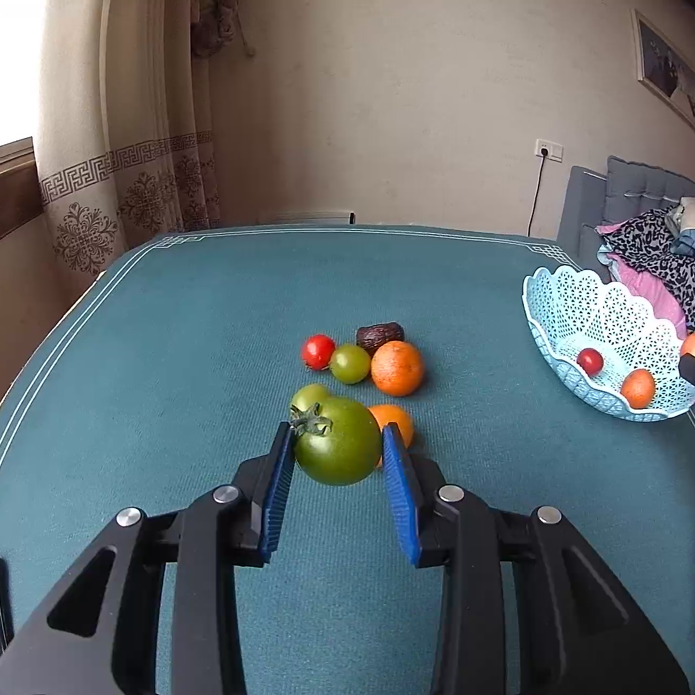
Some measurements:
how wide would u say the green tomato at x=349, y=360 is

I'd say 3.0 centimetres.

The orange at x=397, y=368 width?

About 4.0 centimetres.

